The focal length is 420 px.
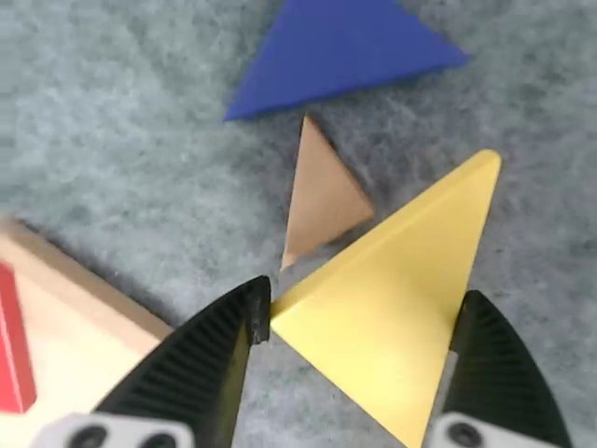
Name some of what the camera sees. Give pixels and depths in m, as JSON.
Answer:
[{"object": "yellow triangle", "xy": [393, 318], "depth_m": 0.115}, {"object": "tan triangle", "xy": [322, 196], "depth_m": 0.125}]

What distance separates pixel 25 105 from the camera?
0.430 feet

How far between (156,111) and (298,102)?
0.046 m

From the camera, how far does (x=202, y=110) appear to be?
0.419 ft

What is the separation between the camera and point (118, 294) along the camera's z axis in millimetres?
151

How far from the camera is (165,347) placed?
92 millimetres

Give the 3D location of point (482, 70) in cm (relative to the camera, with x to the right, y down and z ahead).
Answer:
(4.9, -4.3, 11.8)

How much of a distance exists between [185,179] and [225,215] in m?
0.017

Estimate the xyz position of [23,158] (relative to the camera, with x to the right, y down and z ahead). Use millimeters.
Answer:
(-93, -22, 137)

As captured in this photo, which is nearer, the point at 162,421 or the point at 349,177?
the point at 162,421

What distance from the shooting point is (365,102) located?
0.404ft

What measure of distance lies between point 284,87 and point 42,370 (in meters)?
0.147

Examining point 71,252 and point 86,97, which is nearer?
point 86,97

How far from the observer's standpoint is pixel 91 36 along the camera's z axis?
122 mm

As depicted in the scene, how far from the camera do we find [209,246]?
0.145 meters

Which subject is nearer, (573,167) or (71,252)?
(573,167)

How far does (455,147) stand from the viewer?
0.126 m

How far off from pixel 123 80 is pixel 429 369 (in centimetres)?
12.4
